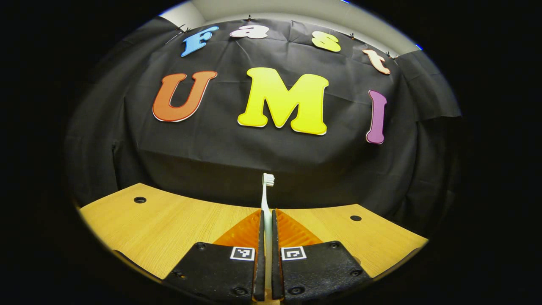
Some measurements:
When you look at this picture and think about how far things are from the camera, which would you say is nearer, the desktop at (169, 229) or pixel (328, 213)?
The desktop at (169, 229).
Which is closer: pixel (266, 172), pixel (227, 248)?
Pixel (227, 248).
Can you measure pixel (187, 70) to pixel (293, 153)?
~62.7 cm.
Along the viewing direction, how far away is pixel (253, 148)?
~45.1 cm.
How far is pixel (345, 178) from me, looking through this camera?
~49.6 cm.
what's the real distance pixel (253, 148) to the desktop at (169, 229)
~38.8 cm.
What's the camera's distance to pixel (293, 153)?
~46.0 cm.
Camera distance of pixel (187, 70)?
~41.6 cm.
